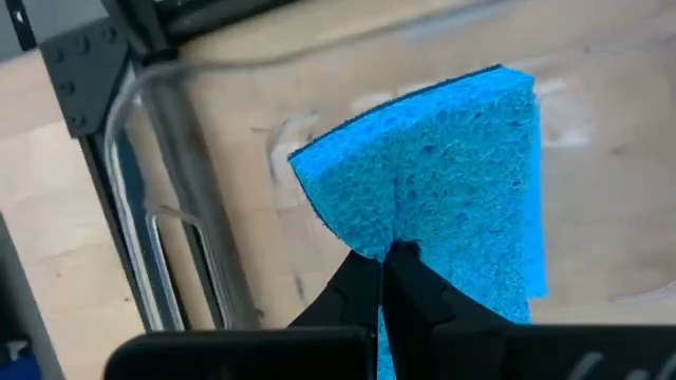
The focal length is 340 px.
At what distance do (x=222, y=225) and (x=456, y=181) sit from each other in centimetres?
16.4

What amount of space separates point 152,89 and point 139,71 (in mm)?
11

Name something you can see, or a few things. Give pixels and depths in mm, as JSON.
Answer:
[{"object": "light-blue sponge", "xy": [444, 181], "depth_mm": 100}]

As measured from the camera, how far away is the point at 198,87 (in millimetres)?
204

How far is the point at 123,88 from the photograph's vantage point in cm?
19.3

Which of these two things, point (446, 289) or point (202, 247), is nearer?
point (446, 289)

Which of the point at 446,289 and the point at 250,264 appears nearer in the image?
the point at 446,289

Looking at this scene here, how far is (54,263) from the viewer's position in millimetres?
238

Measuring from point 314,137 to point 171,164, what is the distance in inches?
3.46

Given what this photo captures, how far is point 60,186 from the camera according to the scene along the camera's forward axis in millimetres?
220

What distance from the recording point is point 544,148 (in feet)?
0.587

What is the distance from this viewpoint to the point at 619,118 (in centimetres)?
17.0

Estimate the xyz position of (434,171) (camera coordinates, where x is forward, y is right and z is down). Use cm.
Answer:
(9.8, 2.7, -0.6)

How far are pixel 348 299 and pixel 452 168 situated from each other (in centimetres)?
5.3

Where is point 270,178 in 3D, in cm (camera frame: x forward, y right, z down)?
(21.0, -4.3, -0.9)

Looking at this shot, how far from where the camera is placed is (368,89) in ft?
0.616

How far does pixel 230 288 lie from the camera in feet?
0.731

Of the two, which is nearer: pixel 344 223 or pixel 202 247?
pixel 344 223
